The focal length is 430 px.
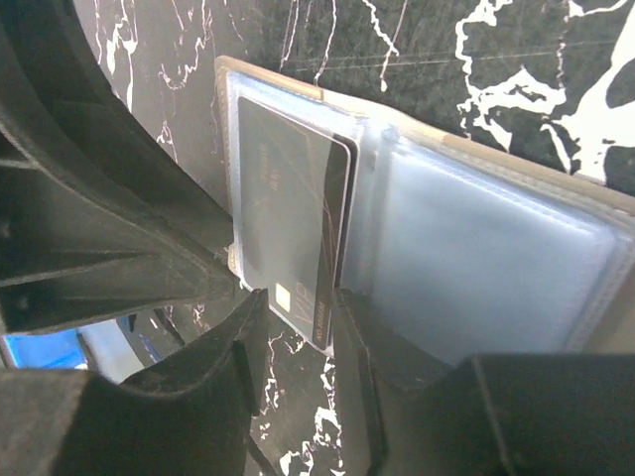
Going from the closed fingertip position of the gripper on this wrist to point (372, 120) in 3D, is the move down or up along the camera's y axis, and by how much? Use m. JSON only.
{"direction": "up", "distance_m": 0.053}

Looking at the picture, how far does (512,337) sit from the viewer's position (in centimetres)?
10.7

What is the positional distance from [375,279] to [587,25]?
82 millimetres

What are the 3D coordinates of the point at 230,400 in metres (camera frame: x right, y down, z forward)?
(-0.017, 0.032, 0.083)

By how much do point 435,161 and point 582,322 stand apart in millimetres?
50

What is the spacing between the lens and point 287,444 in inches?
9.96

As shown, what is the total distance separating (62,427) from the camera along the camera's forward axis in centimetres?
3.3

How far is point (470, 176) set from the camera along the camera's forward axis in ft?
0.340

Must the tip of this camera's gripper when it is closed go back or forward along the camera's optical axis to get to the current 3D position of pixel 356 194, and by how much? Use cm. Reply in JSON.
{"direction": "back", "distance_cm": 2.1}

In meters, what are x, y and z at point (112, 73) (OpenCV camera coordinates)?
(-0.128, -0.103, 0.264)

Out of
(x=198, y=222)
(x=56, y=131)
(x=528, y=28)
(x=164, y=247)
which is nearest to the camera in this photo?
(x=528, y=28)

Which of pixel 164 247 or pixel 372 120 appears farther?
pixel 164 247

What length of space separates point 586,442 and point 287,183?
0.405 ft

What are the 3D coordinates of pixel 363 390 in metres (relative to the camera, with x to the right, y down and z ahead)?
(0.009, 0.030, 0.086)

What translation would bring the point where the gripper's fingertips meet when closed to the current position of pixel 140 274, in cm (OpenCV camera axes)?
(-5.8, -0.7, 0.5)

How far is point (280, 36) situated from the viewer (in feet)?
0.474

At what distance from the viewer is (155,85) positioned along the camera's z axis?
0.227 m

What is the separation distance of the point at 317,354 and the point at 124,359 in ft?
1.484

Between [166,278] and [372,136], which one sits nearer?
[372,136]

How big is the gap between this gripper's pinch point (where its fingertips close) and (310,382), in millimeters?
76

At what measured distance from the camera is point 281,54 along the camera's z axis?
147mm

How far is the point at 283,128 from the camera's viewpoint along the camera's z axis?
0.137 meters

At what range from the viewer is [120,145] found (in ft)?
0.541

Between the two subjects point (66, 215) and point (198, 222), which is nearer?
point (66, 215)

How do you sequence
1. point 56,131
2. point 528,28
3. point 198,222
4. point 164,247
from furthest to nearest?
point 198,222 > point 164,247 > point 56,131 > point 528,28

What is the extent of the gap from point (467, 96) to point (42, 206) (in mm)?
127

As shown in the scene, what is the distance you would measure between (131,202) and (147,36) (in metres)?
0.122
